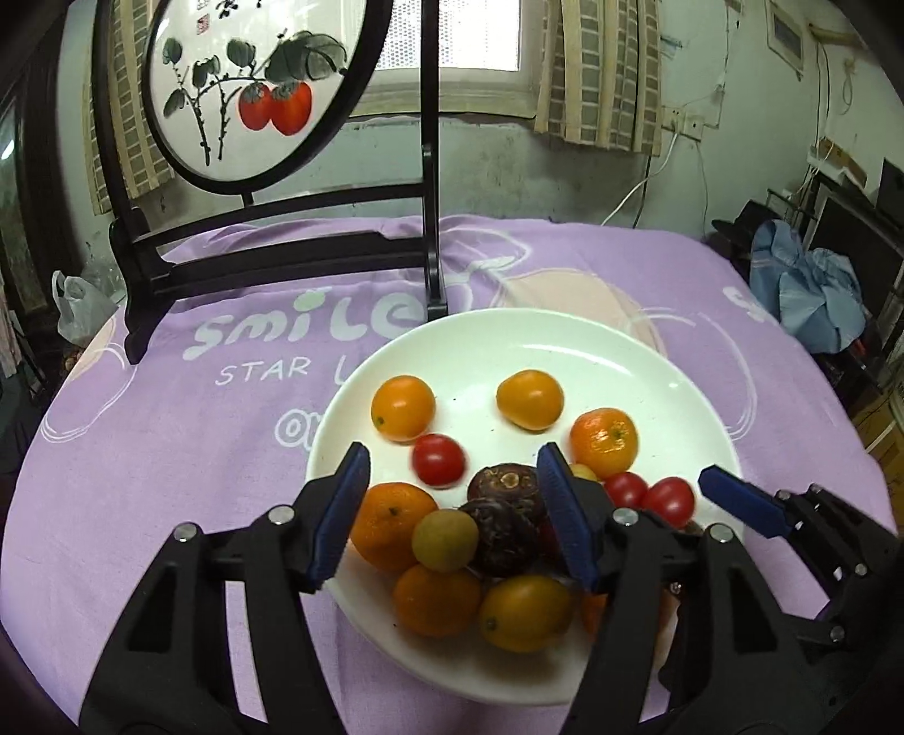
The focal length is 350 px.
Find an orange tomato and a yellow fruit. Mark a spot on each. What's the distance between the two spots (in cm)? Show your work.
Orange tomato: at (403, 406), depth ≈ 18.7 cm
Yellow fruit: at (525, 613), depth ≈ 10.4 cm
Gap in the image plane ≈ 9.0 cm
Depth gap = 18.7 - 10.4 = 8.3 cm
Distance = sqrt(gap in the image plane^2 + depth gap^2) = sqrt(9.0^2 + 8.3^2) = 12.2 cm
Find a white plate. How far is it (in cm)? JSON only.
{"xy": [466, 353], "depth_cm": 24.5}
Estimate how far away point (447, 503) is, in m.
0.180
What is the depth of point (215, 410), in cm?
21.4
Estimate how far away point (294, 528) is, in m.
0.071
